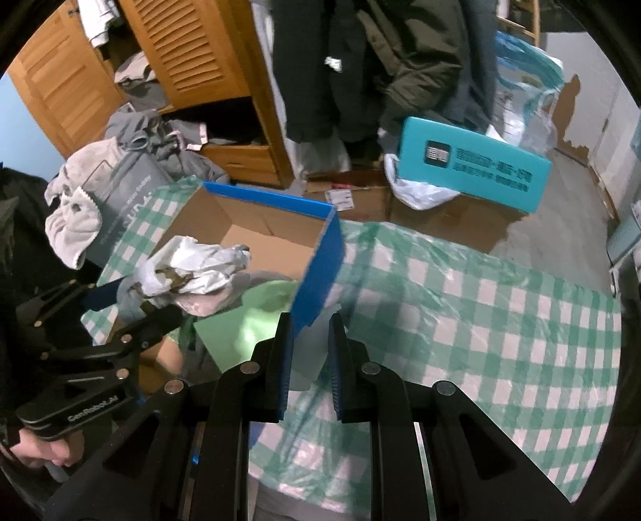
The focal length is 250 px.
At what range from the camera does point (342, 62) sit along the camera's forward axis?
0.402 m

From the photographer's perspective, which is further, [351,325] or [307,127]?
[307,127]

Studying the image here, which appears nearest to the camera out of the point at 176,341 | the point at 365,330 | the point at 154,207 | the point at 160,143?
the point at 365,330

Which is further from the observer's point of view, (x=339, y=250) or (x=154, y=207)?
(x=154, y=207)

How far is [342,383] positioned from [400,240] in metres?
0.302

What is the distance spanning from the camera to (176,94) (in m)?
0.649

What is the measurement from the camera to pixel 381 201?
70.7 centimetres

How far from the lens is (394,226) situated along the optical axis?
0.350 meters

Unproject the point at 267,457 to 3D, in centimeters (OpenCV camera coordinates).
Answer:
(-5.4, 24.8, 23.2)

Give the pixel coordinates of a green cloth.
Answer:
(248,321)

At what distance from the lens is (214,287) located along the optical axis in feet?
0.417

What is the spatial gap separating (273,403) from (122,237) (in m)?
0.629

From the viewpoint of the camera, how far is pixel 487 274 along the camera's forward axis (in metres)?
0.293

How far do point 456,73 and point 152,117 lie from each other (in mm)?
950

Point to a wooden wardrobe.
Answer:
(192,60)

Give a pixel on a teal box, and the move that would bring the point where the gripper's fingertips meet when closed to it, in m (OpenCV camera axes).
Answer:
(473,168), offset (0.324, -0.217, 0.263)

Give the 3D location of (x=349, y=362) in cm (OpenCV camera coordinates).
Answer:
(1.4, 3.7, 8.2)

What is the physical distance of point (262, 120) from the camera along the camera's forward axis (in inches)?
27.10

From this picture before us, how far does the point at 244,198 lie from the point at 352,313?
0.213m

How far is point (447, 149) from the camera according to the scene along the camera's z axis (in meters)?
0.392
